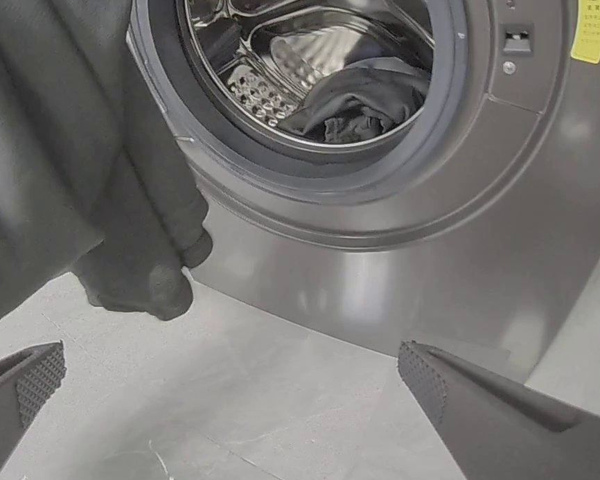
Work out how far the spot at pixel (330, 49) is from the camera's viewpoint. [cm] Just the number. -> 55.1
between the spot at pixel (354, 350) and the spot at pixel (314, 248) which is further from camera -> spot at pixel (354, 350)
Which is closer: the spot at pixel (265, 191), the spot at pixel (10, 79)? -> spot at pixel (10, 79)
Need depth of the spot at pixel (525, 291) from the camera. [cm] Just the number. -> 34.7
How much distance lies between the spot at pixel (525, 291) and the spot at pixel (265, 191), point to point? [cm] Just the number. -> 30.1
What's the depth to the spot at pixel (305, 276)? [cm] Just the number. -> 50.6
